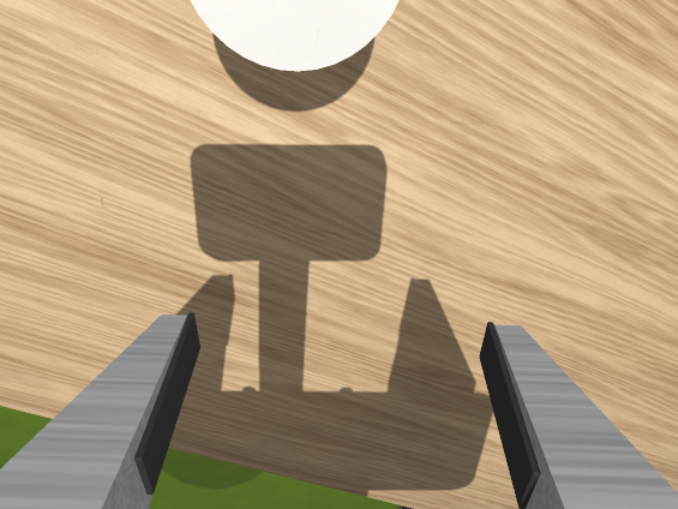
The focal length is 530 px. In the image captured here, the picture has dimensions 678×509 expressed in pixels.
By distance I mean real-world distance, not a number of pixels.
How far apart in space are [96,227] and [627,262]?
0.629 feet

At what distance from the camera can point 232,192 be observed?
0.17m

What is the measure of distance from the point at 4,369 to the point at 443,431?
0.19 meters

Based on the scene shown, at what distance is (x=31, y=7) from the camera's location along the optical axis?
139 millimetres

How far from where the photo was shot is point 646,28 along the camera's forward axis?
15.2cm

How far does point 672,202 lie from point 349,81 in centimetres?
12.2

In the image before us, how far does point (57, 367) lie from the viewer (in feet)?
0.70

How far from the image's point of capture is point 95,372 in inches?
8.50

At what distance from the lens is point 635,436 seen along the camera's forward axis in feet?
0.87

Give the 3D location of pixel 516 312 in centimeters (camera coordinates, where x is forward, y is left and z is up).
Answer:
(21.2, -7.1, -2.3)

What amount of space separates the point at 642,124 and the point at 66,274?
0.656ft

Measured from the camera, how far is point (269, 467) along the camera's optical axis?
0.26 m

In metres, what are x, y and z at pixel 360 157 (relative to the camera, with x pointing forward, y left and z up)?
(0.169, -0.007, 0.031)

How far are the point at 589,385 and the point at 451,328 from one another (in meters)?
0.08

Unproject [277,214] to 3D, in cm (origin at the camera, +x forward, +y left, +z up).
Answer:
(17.9, 2.1, 1.4)

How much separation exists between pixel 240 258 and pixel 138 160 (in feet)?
0.16

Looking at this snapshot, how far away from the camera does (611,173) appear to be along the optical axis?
179mm

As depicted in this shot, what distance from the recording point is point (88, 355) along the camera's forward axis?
21.0cm
